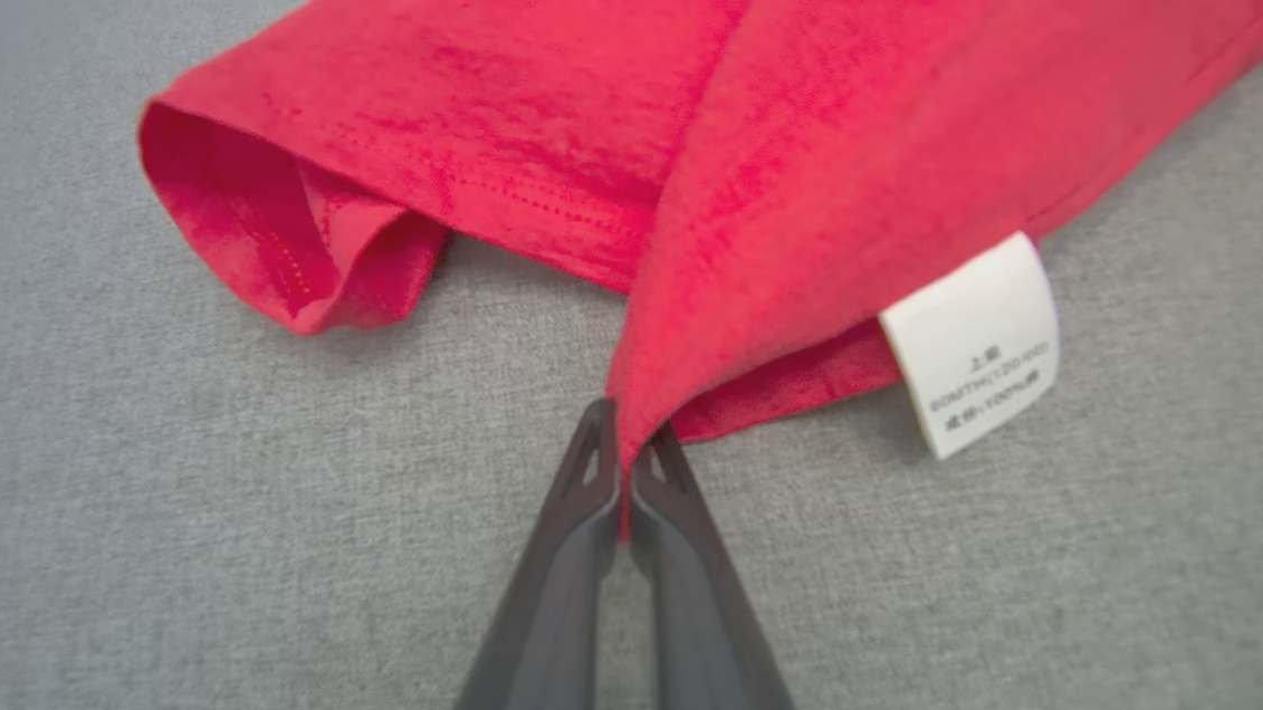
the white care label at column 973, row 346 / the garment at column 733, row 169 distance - 5.0 cm
